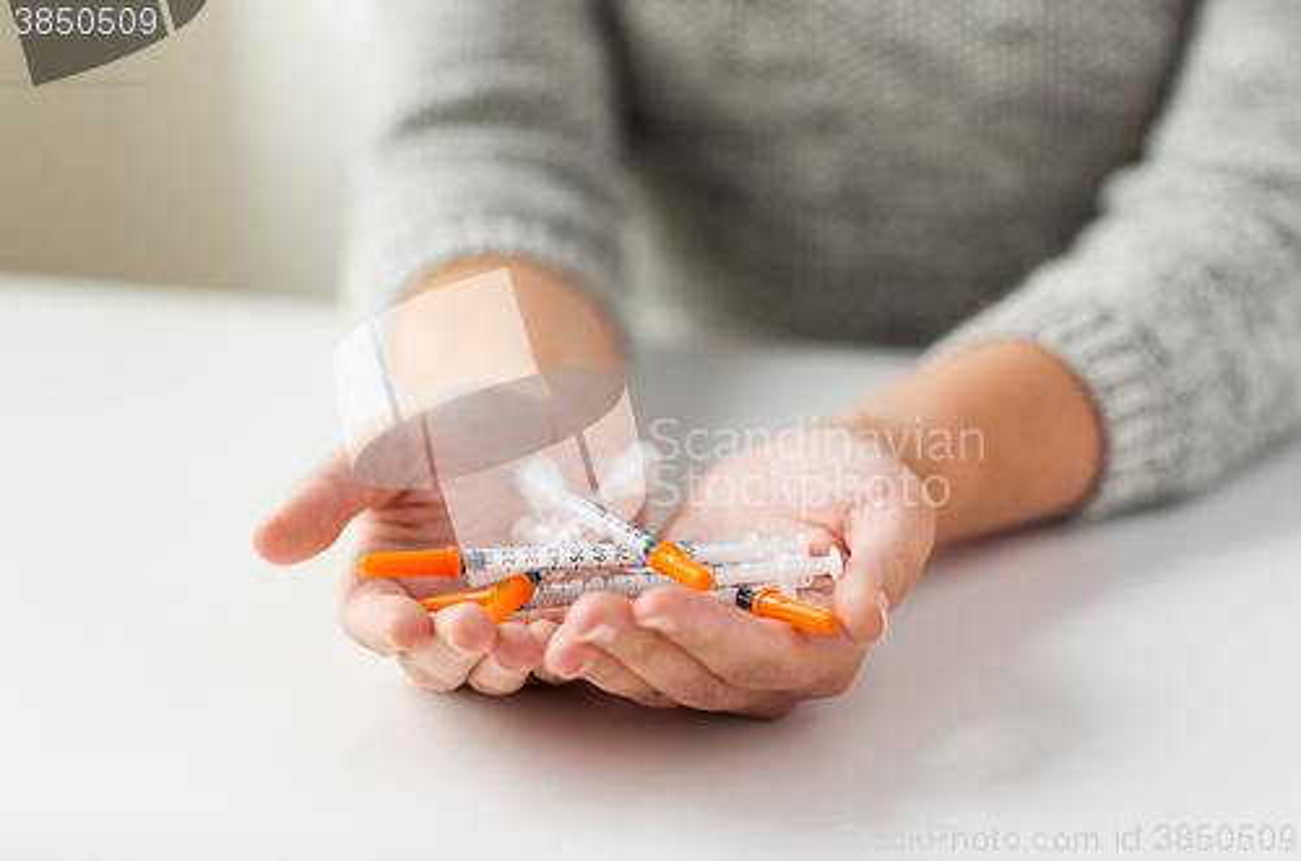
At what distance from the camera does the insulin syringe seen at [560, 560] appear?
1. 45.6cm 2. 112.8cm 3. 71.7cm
1
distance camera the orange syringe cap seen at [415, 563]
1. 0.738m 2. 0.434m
2
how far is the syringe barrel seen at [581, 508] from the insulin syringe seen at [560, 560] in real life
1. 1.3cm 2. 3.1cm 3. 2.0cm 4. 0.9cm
2
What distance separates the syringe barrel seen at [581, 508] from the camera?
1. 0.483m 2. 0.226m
1
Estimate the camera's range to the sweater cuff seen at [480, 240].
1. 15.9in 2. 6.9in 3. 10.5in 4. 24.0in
4
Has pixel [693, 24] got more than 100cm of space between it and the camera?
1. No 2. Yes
1
